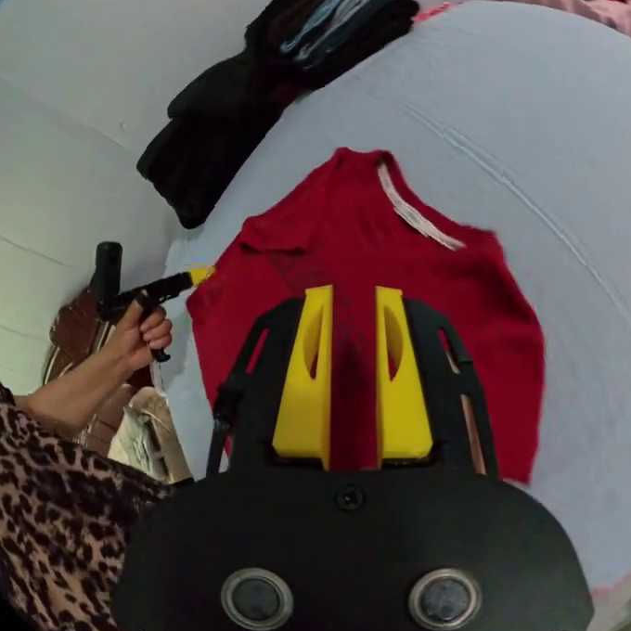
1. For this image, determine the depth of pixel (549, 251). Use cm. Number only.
15.4
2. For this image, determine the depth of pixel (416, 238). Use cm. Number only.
22.8
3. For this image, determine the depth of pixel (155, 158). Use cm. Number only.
42.9
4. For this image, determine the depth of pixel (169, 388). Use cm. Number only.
45.6
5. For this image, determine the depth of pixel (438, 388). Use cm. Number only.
7.1
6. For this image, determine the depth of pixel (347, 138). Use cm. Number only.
33.4
